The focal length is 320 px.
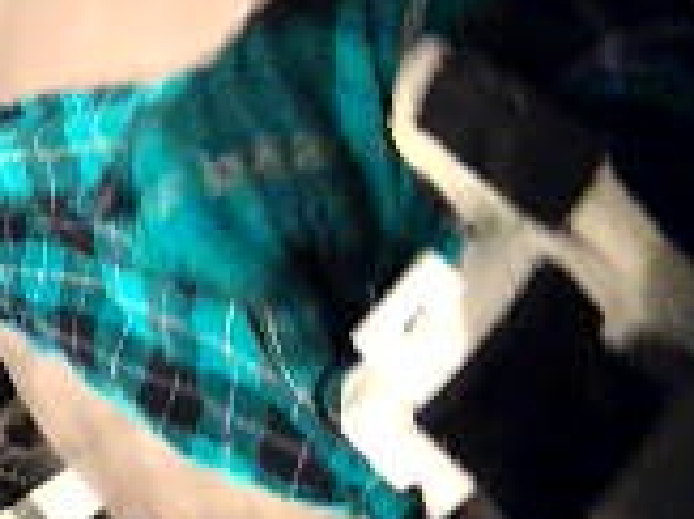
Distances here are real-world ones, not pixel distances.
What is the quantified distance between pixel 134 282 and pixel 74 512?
19.67 inches

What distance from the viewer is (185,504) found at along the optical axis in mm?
216

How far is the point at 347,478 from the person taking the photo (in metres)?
0.139

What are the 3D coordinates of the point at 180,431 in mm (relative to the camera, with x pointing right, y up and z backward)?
(-90, -102, -155)

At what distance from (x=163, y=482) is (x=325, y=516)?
0.153 metres

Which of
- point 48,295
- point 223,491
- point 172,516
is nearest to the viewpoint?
point 48,295

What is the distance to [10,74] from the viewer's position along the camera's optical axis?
6.50 inches

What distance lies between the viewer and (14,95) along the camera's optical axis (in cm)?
16.9

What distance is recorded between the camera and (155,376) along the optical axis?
0.162 m

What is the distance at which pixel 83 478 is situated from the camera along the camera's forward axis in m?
0.274

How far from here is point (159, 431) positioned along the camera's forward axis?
156 millimetres

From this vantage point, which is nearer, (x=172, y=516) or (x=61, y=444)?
(x=172, y=516)

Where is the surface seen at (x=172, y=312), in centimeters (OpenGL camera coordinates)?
(-9.0, -2.9, -15.0)

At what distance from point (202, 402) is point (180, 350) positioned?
31mm

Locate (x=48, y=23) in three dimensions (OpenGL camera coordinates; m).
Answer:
(-0.227, 0.202, -0.146)

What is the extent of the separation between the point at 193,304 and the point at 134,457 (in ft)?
0.690

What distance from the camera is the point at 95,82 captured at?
14.9 cm

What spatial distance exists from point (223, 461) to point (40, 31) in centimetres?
36.3

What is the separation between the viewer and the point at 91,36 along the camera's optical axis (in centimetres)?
14.2

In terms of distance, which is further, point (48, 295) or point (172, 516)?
point (172, 516)

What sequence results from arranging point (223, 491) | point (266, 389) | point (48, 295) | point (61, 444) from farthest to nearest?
point (61, 444)
point (223, 491)
point (48, 295)
point (266, 389)

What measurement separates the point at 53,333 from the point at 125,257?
0.355ft

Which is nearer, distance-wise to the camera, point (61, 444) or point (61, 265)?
point (61, 265)
